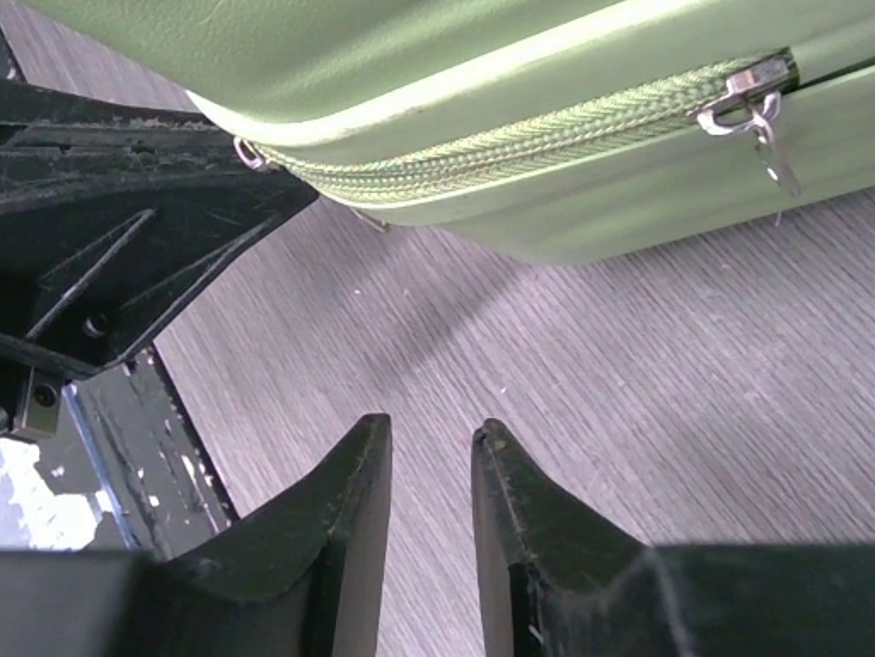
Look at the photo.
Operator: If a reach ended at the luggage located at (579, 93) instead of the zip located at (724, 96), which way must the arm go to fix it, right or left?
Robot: Right
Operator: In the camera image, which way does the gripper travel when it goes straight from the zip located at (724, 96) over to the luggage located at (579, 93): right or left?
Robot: Left
